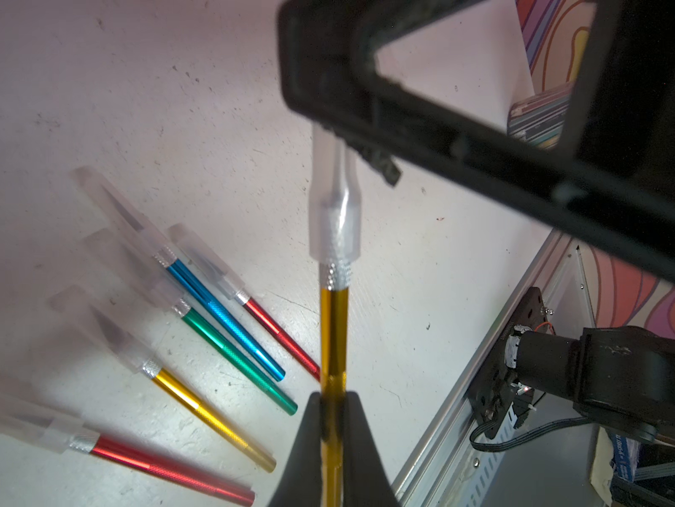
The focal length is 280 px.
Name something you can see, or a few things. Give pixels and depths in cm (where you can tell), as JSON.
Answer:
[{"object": "gold metallic craft knife", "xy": [333, 334], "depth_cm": 8.0}, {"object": "translucent whitish plastic cap", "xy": [336, 210]}, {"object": "white table", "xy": [55, 88], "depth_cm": 11.9}]

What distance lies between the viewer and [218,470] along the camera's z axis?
16.1cm

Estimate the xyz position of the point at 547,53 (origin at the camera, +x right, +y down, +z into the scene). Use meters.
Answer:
(0.314, -0.281, 0.427)

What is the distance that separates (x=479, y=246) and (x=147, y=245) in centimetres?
32.0

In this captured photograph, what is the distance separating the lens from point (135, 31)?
0.14m

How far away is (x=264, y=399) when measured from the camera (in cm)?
17.7

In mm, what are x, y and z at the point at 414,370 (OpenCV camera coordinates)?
(70, 100, 262)

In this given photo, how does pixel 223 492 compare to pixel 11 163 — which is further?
pixel 223 492

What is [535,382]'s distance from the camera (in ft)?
1.08

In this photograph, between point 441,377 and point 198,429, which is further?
point 441,377

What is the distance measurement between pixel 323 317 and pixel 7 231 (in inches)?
5.38

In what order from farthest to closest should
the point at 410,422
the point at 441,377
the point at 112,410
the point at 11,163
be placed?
the point at 441,377 > the point at 410,422 > the point at 112,410 > the point at 11,163

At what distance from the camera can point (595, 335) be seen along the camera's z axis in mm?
287

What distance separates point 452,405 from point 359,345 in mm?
148

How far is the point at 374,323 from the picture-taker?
0.760ft

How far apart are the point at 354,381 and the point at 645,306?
1.955 feet

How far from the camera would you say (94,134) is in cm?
12.7

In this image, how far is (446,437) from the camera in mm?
289
